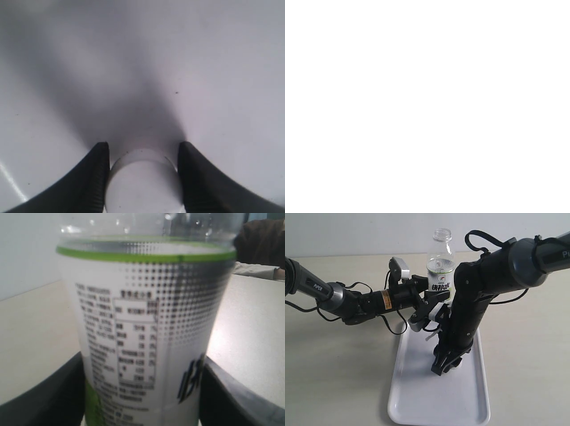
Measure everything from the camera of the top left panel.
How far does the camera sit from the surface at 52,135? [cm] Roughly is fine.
14 cm
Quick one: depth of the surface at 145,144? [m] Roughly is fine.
0.13 m
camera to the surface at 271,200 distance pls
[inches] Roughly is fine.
5 in
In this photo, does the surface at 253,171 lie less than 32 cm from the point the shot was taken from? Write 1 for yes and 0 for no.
1
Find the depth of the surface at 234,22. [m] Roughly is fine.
0.11 m
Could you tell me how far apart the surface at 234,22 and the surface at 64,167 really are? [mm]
131 mm
